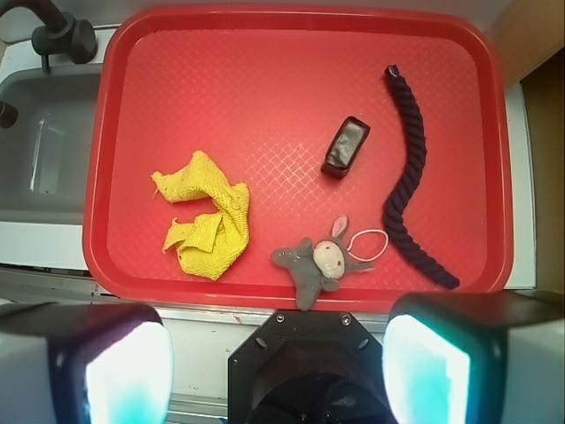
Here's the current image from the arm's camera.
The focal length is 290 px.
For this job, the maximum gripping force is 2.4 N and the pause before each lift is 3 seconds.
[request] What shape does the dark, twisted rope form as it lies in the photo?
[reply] The rope forms a long, wavy curve.
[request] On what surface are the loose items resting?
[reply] The loose items are resting on a red tray with a raised rim.
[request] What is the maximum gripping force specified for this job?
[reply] 2.4 N.
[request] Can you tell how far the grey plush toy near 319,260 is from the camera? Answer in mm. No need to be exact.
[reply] about 263 mm
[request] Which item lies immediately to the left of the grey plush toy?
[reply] The yellow cloth.
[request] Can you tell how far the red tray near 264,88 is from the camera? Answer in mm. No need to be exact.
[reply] about 306 mm
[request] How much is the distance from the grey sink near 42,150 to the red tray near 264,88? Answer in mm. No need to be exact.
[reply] about 267 mm
